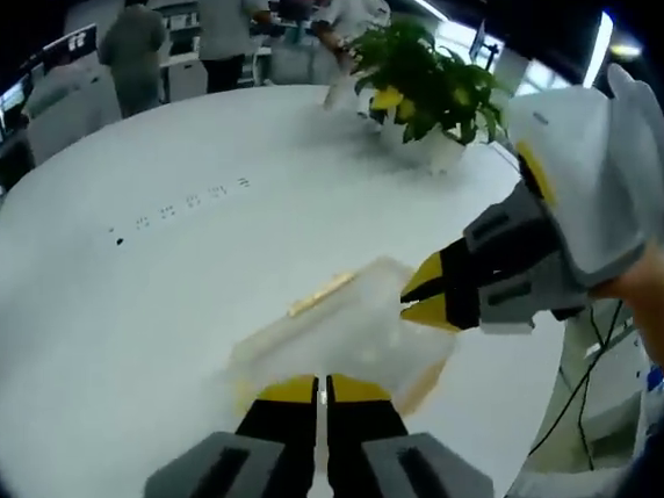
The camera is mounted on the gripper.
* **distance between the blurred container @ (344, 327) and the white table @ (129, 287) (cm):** 25.0
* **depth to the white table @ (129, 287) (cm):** 20.7
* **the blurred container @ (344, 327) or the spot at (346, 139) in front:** blurred container @ (344, 327)
